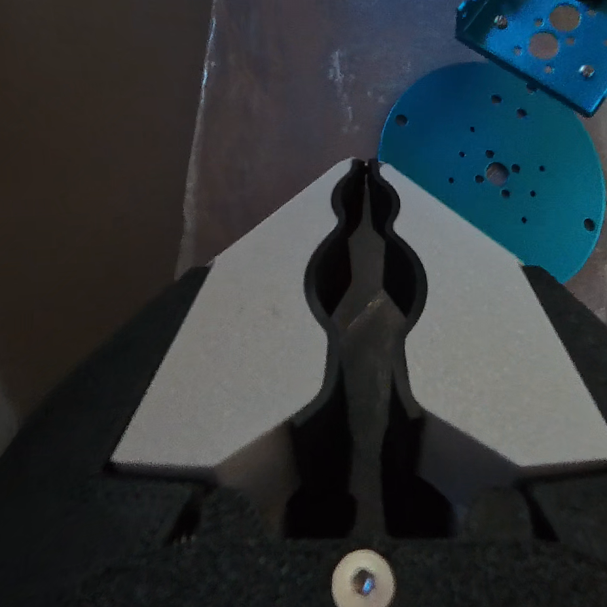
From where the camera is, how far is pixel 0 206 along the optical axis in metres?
0.141

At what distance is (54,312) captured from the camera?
14.1 cm

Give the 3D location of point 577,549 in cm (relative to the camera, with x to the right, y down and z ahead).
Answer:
(2.9, 2.5, 5.7)

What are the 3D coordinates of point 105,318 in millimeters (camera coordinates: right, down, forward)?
(-48, 2, 142)

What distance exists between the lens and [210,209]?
0.147 meters

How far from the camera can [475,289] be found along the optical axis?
0.289 feet

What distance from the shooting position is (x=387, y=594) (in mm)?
55

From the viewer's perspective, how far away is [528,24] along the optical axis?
0.126 metres

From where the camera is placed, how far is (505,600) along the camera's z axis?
0.169 ft

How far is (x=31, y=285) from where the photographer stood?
0.460ft

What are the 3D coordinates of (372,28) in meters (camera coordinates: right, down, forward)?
(0.022, -0.090, 0.158)

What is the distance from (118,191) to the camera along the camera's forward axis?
14.5 centimetres
